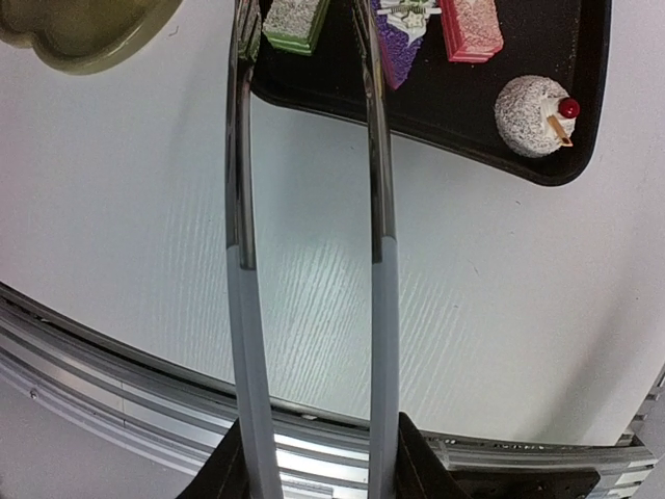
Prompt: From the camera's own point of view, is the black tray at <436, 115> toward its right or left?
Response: right

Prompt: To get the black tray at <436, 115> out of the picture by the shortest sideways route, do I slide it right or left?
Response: right

